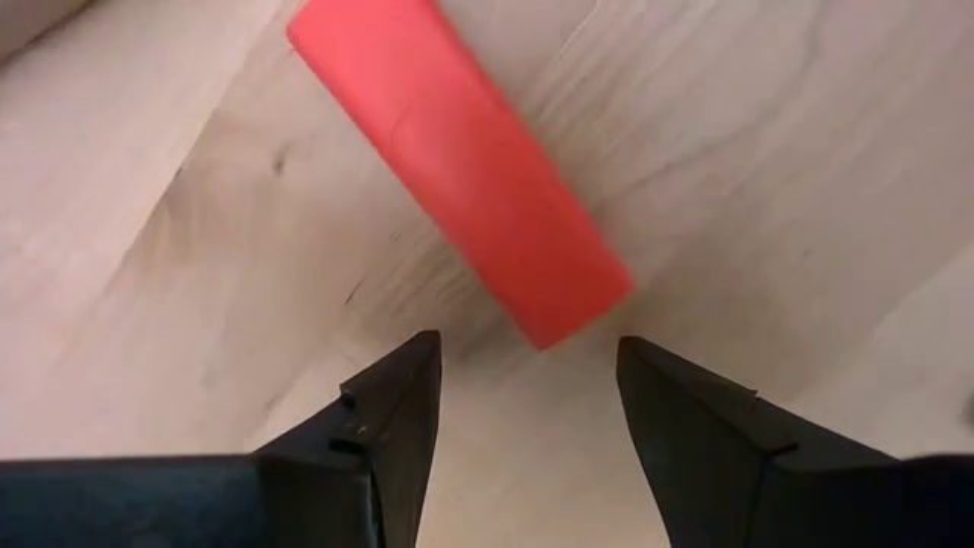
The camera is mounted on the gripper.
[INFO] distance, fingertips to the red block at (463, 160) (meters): 0.048
